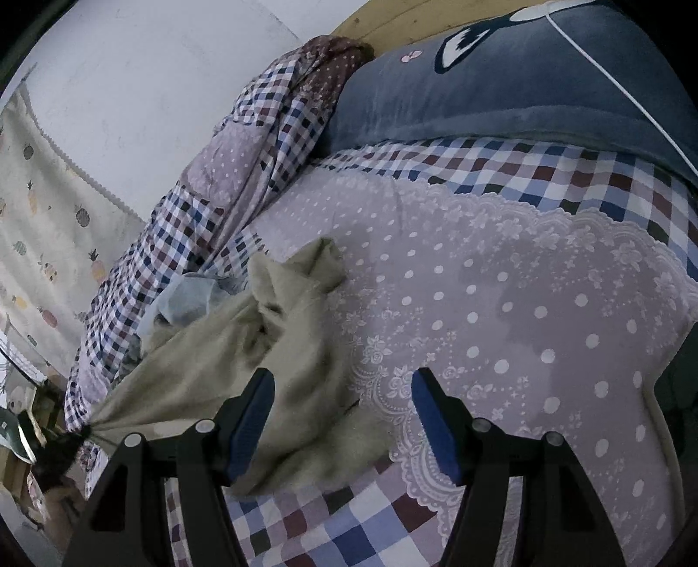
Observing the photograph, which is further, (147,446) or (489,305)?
(489,305)

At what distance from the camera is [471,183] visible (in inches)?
10.82

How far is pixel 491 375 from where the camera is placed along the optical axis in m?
0.14

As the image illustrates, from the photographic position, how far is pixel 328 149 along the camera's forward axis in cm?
69.4

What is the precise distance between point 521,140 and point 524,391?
0.31 m

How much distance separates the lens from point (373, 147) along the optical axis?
524mm

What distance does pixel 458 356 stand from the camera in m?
0.17

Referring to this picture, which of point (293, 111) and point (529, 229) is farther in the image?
point (293, 111)

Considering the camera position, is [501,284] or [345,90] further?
[345,90]

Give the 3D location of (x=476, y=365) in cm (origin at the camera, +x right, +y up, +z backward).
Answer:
(8.4, -4.0, -15.6)

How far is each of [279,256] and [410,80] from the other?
0.40 meters

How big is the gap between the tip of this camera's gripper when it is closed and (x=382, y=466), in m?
0.07

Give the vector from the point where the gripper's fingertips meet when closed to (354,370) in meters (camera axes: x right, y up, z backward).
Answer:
(0.007, -0.019, -0.089)

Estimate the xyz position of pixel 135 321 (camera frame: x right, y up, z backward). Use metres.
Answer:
(-0.598, -0.052, -0.597)

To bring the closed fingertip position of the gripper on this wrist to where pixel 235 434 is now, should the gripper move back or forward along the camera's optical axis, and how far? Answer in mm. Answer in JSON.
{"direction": "back", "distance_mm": 58}

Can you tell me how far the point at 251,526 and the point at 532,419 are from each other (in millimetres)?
239

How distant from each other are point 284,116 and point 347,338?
0.63m

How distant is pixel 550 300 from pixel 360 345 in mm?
156

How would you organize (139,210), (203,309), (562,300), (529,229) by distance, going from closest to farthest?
(562,300) < (529,229) < (203,309) < (139,210)

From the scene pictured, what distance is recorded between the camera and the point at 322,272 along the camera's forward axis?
0.965 feet

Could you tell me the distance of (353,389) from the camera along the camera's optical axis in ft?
0.68

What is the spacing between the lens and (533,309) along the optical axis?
0.480 ft

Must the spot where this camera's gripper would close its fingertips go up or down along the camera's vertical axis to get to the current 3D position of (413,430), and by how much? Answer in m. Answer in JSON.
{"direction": "down", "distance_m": 0.045}

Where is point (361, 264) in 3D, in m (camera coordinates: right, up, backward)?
(0.018, 0.042, -0.297)

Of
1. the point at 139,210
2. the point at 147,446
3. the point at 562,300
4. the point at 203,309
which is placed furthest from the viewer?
the point at 139,210

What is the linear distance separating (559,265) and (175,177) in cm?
120.0

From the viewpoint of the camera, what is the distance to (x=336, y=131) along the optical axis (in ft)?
2.08
